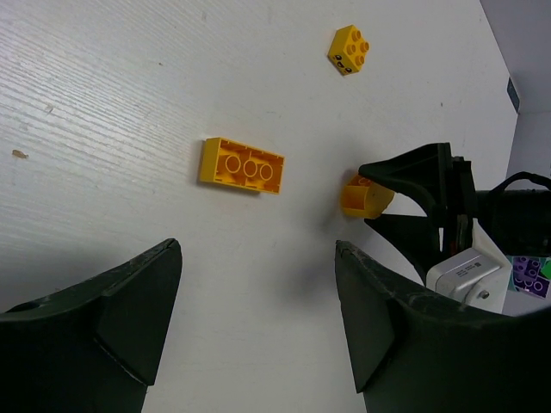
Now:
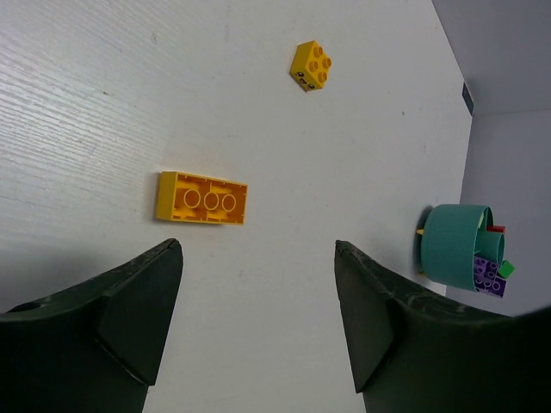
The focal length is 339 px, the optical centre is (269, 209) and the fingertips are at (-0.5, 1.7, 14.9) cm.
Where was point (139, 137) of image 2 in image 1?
[188, 106]
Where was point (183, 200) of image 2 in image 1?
[225, 165]
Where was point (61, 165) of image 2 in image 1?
[120, 125]
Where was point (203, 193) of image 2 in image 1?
[243, 160]
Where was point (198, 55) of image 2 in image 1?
[243, 34]
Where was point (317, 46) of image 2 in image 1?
[355, 29]
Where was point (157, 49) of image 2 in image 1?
[206, 27]
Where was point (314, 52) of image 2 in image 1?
[352, 35]
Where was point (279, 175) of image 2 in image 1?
[314, 152]
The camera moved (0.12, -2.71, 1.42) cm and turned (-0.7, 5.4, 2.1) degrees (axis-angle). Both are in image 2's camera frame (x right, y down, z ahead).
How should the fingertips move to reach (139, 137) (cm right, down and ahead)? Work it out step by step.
Same point in image 1: (188, 106)
Lens distortion: small
With the camera's turn undone = (188, 106) rotated by (0.7, -5.4, -2.1) degrees = (149, 102)
Shift in y = 102 − 137 = -35 px
Pixels from centre = 102 − 209 = -107 px
Depth = (focal length × move down − pixels from centre × move ahead) / shift = (339 × (-2.71) − (-107) × 1.42) / (-35) = (-918.69 − (-151.94)) / (-35) = -766.75 / (-35) = 21.9 cm
Right of the camera = (x − centre x) × depth / focal length = (139 − 269) × 21.9 / 339 = -8.4 cm
Down from the camera = (y − centre y) × depth / focal length = (137 − 209) × 21.9 / 339 = -4.7 cm
From the fingertips = (right, down, depth) − fingertips = (-8.4, -4.7, 21.9) − (-0.5, 1.7, 14.9) = (-7.9, -6.4, 7.0) cm
Is that point where the fingertips would close? no
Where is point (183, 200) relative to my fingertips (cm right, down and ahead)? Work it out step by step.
Same point in image 1: (225, 165)
Lens distortion: small
With the camera's turn undone = (225, 165) rotated by (0.7, -5.4, -2.1) degrees = (190, 162)
Shift in y = 162 − 200 = -38 px
Pixels from centre = 162 − 209 = -47 px
Depth = (focal length × move down − pixels from centre × move ahead) / shift = (339 × (-2.71) − (-47) × 1.42) / (-38) = (-918.69 − (-66.74)) / (-38) = -851.95 / (-38) = 22.4 cm
Right of the camera = (x − centre x) × depth / focal length = (183 − 269) × 22.4 / 339 = -5.7 cm
Down from the camera = (y − centre y) × depth / focal length = (200 − 209) × 22.4 / 339 = -0.6 cm
From the fingertips = (right, down, depth) − fingertips = (-5.7, -0.6, 22.4) − (-0.5, 1.7, 14.9) = (-5.2, -2.3, 7.5) cm
Is that point where the fingertips would close? no
